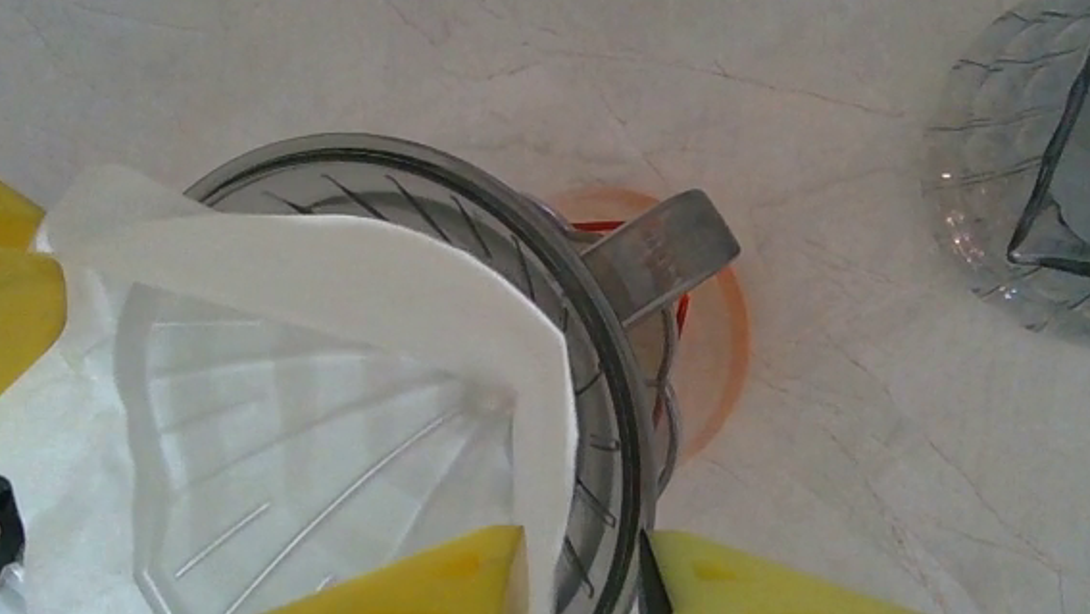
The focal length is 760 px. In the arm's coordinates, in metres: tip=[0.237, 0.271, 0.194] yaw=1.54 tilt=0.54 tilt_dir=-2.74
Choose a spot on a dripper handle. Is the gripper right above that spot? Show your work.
Dripper handle: pixel (660, 245)
Going straight down, the gripper lands at: (619, 519)
Error right in the image ≈ 0.006 m
Error up in the image ≈ 0.041 m
Image right, in the arm's axes = (cos(yaw), sin(yaw)) = (cos(1.54), sin(1.54)) = (0.031, 1.000)
Image up, in the arm's axes = (-sin(yaw), cos(yaw)) = (-1.000, 0.031)
Move = error right × image right + error up × image up = 0.006 × (0.031, 1.000) + 0.041 × (-1.000, 0.031) = (-0.041, 0.007) m
Target = tip + move = (0.237, 0.271) + (-0.041, 0.007) = (0.196, 0.278) m
Distance to move = √((-0.041)² + 0.007²) = 0.042 m
Lined up (within 0.02 m)? 0.042 ≥ 0.02, so no
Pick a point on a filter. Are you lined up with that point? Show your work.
Filter: pixel (333, 299)
Going straight down, the gripper lands at: (619, 519)
Error right in the image ≈ -0.044 m
Error up in the image ≈ 0.034 m
Image right, in the arm's axes = (cos(yaw), sin(yaw)) = (cos(1.54), sin(1.54)) = (0.031, 1.000)
Image up, in the arm's axes = (-sin(yaw), cos(yaw)) = (-1.000, 0.031)
Move = error right × image right + error up × image up = -0.044 × (0.031, 1.000) + 0.034 × (-1.000, 0.031) = (-0.035, -0.043) m
Target = tip + move = (0.237, 0.271) + (-0.035, -0.043) = (0.202, 0.228) m
Distance to move = √((-0.035)² + (-0.043)²) = 0.055 m
Lined up (within 0.02 m)? 0.055 ≥ 0.02, so no
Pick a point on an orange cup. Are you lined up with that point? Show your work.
Orange cup: pixel (714, 335)
Going straight down, the gripper lands at: (619, 519)
Error right in the image ≈ 0.002 m
Error up in the image ≈ 0.020 m
Image right, in the arm's axes = (cos(yaw), sin(yaw)) = (cos(1.54), sin(1.54)) = (0.031, 1.000)
Image up, in the arm's axes = (-sin(yaw), cos(yaw)) = (-1.000, 0.031)
Move = error right × image right + error up × image up = 0.002 × (0.031, 1.000) + 0.020 × (-1.000, 0.031) = (-0.020, 0.003) m
Target = tip + move = (0.237, 0.271) + (-0.020, 0.003) = (0.217, 0.274) m
Distance to move = √((-0.020)² + 0.003²) = 0.02022 m
Lined up (within 0.02 m)? 0.02022 ≥ 0.02, so no
